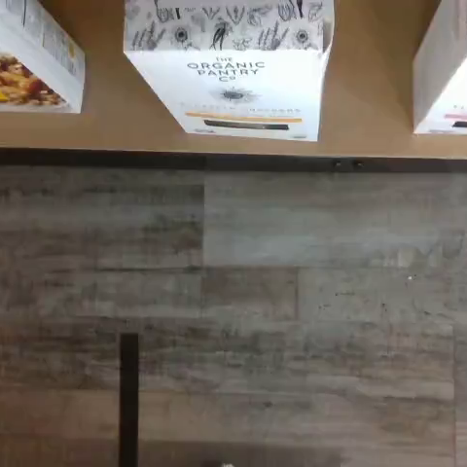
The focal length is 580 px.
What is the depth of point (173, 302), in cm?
59.0
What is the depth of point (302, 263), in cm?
58.6
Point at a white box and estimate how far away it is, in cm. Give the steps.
Location: (235, 70)
Endpoints: (138, 70), (325, 70)
Size in pixels = 325 − 138 = 187 px
Actual size ≈ 12.0 cm
Depth = focal length × actual size / size in pixels = 580 × 12.0 / 187 = 37.2 cm
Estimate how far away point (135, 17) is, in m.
0.35
